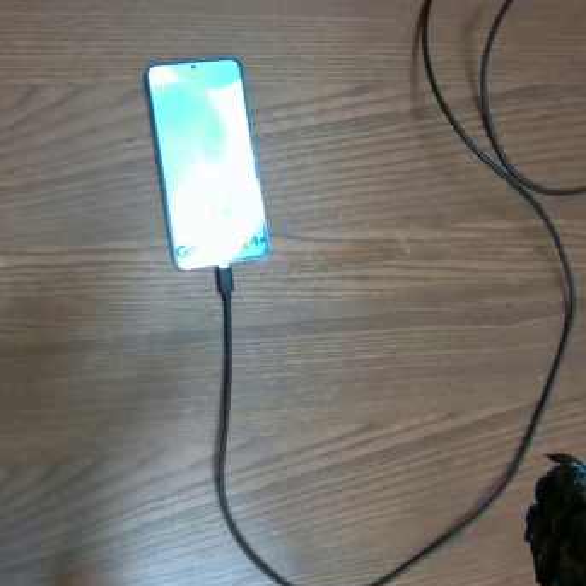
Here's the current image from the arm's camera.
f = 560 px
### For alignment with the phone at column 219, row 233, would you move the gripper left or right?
Left.

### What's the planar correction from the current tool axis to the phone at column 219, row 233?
1.1 cm to the left and 6.6 cm down.

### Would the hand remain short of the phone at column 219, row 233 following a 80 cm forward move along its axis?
No.

